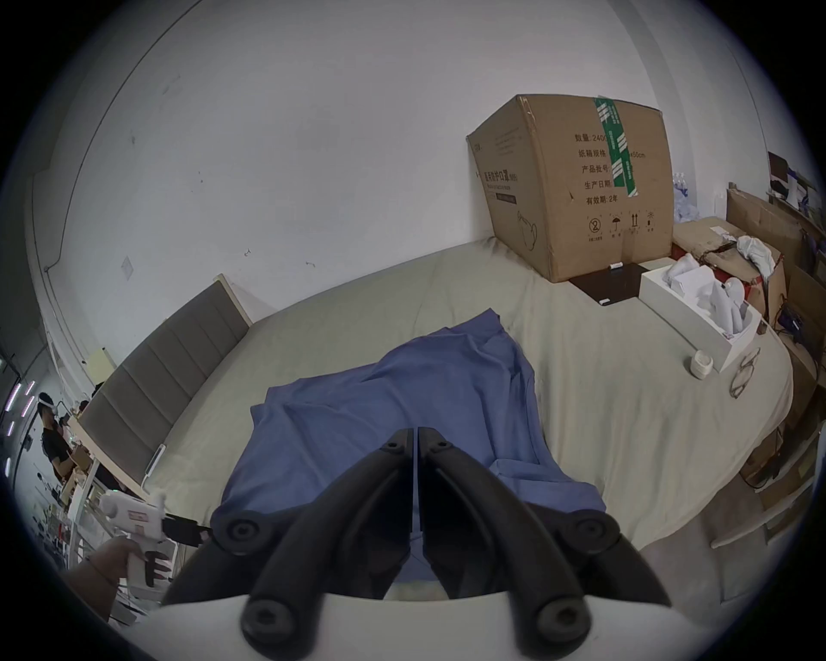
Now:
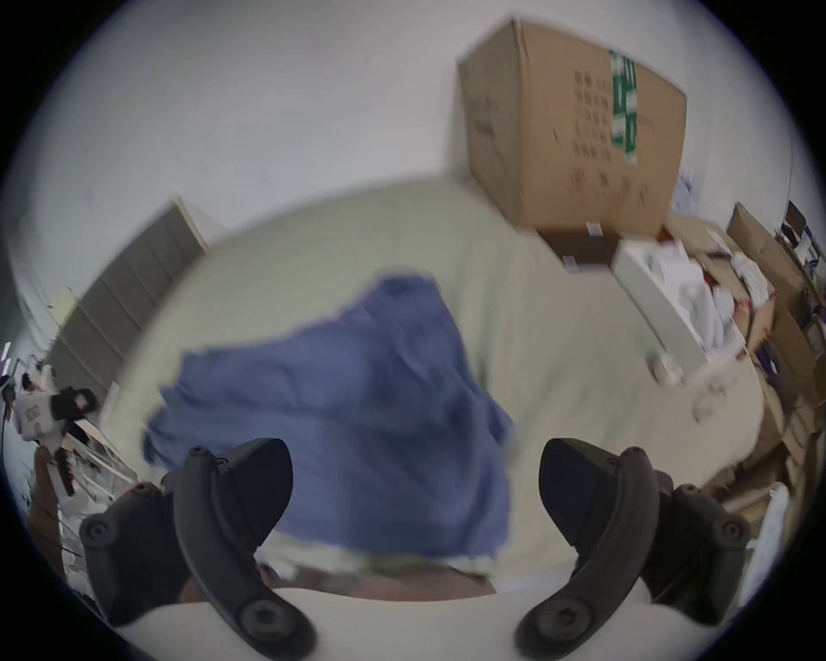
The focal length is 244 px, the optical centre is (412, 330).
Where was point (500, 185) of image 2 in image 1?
[530, 246]
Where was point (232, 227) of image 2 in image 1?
[279, 305]
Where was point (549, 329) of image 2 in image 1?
[601, 362]
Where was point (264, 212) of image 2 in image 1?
[310, 291]
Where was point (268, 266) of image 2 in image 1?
[332, 341]
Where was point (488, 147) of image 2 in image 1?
[511, 213]
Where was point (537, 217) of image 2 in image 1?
[568, 271]
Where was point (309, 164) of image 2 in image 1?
[350, 245]
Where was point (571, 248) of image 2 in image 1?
[601, 289]
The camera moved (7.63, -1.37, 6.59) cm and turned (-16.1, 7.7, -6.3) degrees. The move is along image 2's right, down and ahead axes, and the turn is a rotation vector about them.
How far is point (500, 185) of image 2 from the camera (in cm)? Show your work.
Match in image 1: (530, 246)
Lens distortion: too large to triangulate
Depth by eye ~ 56.5 cm
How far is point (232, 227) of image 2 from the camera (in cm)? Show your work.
Match in image 1: (279, 305)
Lens distortion: too large to triangulate
Depth by eye ~ 102.4 cm
